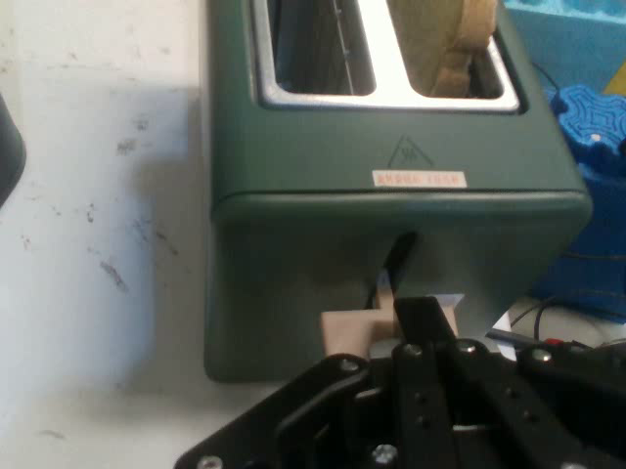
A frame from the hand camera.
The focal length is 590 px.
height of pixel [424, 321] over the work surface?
Its height is 15.4 centimetres.
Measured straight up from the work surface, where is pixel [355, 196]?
It's 15.4 centimetres up.
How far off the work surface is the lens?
It's 29.4 centimetres up.
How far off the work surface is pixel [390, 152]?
It's 15.5 centimetres up.
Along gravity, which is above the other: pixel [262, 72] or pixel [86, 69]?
It's pixel [262, 72].
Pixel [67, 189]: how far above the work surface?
Its height is 0.0 centimetres.
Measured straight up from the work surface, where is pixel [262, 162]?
Its height is 15.4 centimetres.
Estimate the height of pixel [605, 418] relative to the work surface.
It's 17.8 centimetres up.
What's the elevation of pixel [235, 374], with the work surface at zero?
It's 1.8 centimetres up.
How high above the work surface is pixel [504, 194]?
It's 15.5 centimetres up.
